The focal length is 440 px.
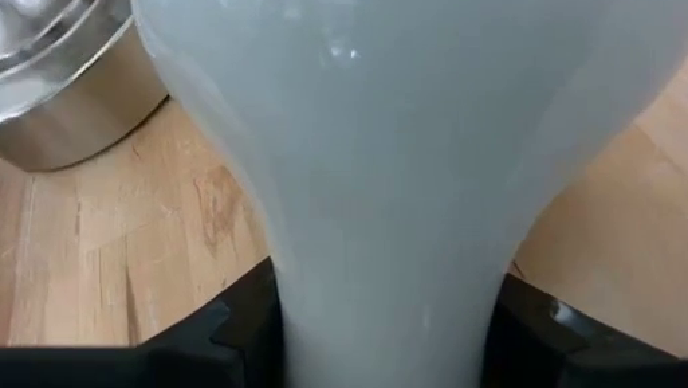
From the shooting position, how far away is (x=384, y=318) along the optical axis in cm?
8.0

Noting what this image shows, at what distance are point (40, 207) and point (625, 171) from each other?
0.662 ft

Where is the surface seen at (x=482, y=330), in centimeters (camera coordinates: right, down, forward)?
(2.5, 2.4, 7.9)

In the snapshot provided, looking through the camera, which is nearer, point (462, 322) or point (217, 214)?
point (462, 322)

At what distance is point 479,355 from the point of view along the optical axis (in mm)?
84

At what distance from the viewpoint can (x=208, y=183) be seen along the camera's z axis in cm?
14.8

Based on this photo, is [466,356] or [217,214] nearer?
[466,356]

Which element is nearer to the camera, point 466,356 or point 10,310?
point 466,356

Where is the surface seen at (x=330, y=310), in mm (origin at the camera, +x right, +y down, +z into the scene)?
(-3, 22, 83)

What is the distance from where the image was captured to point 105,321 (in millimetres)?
134

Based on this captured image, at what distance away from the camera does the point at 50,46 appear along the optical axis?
149 mm

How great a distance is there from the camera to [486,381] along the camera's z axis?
82mm

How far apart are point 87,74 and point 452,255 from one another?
0.141 metres

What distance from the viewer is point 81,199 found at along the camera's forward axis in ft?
0.536

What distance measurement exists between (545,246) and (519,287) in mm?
34

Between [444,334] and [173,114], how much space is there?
0.445 feet

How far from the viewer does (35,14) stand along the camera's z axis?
0.492 feet
